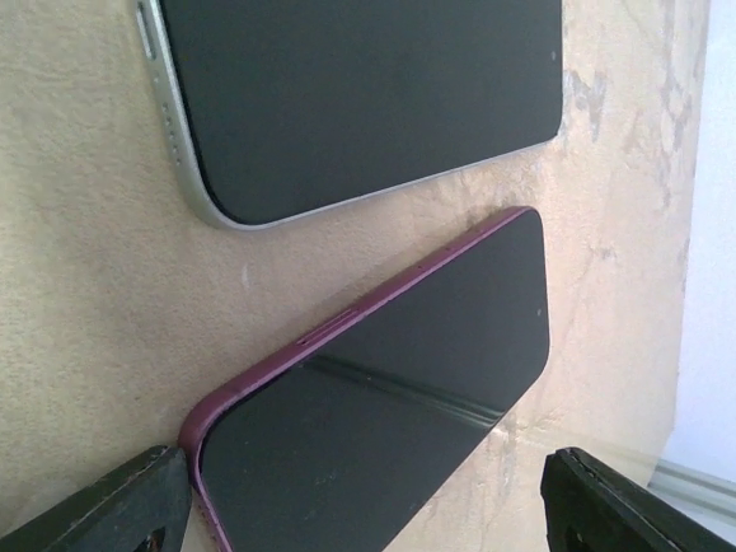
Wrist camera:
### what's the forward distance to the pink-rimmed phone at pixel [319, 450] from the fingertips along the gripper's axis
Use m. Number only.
0.02

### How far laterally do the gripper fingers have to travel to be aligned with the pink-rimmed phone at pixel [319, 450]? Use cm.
left: 1

